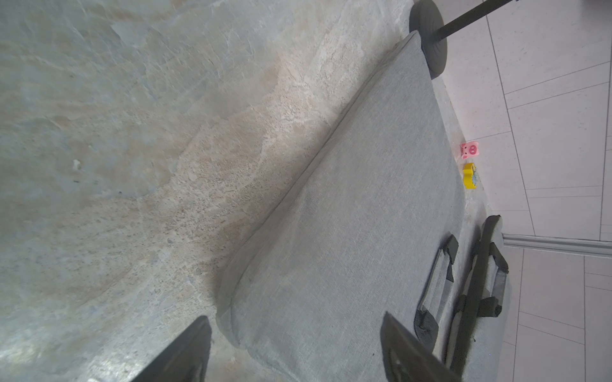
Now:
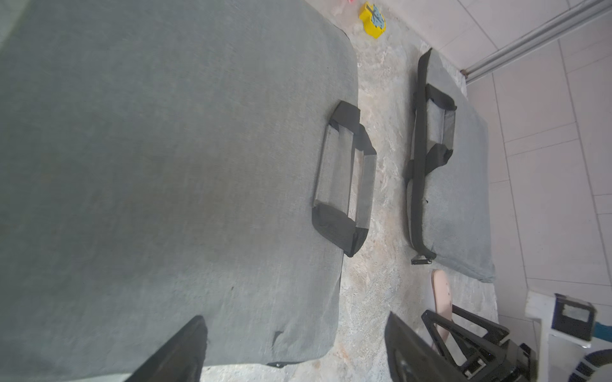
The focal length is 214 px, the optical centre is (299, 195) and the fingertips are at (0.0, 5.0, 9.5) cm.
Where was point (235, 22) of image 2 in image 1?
[426, 160]
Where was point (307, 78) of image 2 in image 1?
[442, 210]
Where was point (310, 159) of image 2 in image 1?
[428, 271]
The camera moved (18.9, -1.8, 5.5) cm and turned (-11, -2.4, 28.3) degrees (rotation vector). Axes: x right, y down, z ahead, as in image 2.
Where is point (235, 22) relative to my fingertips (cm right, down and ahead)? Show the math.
Same point in image 1: (426, 160)
Lens distortion: small
Corrected for the turn = (426, 160) rotated by (11, 2.4, -28.3) degrees = (403, 50)
Disparity in x = 403 - 235 = 168 px
Pixels from centre = 403 - 299 = 104 px
Depth = (focal length × move right - pixels from centre × move ahead) / disparity = (214 × 18.9 - 104 × 5.5) / 168 = (4044.6 - 572) / 168 = 3472.6 / 168 = 20.7 cm
Right of the camera ≈ -6.2 cm
Down from the camera ≈ -15.8 cm
Offset = (right, down, depth) - fingertips = (-6.2, -15.8, 20.7) - (0.0, 5.0, 9.5) = (-6.2, -20.8, 11.2) cm
Between the fingers? no
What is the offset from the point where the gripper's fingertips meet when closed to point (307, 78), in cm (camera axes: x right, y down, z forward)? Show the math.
Same point in image 1: (442, 210)
Lens distortion: small
Corrected for the turn = (442, 210) rotated by (11, 2.4, -28.3) degrees = (440, 93)
Disparity in x = 440 - 307 = 133 px
Pixels from centre = 440 - 299 = 141 px
Depth = (focal length × move right - pixels from centre × move ahead) / disparity = (214 × 18.9 - 141 × 5.5) / 133 = (4044.6 - 775.5) / 133 = 3269.1 / 133 = 24.6 cm
Right of the camera ≈ 0.9 cm
Down from the camera ≈ -12.7 cm
Offset = (right, down, depth) - fingertips = (0.9, -12.7, 24.6) - (0.0, 5.0, 9.5) = (0.9, -17.7, 15.1) cm
Between the fingers? no
